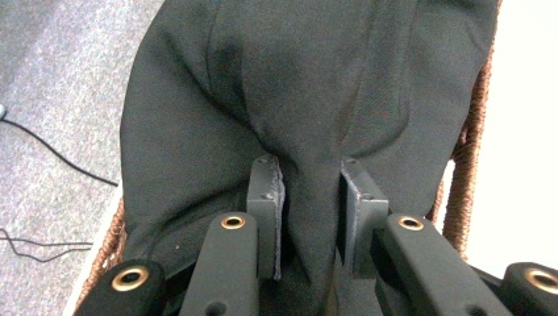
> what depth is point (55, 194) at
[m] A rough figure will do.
Roughly 1.07 meters from the viewpoint.
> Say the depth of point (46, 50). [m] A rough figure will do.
The camera is 1.27 meters from point (46, 50).
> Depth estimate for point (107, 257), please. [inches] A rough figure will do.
Its depth is about 9 inches.
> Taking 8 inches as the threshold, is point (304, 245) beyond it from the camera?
No.
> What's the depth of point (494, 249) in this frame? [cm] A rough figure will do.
It's about 30 centimeters away.
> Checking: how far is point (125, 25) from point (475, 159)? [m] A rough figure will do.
Around 1.46 meters, point to point.
